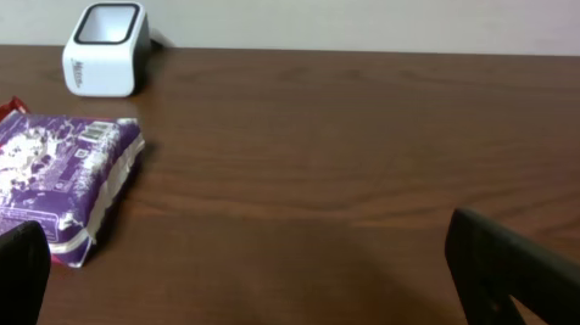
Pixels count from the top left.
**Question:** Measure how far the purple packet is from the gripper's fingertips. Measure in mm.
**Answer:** The purple packet is 235mm away.

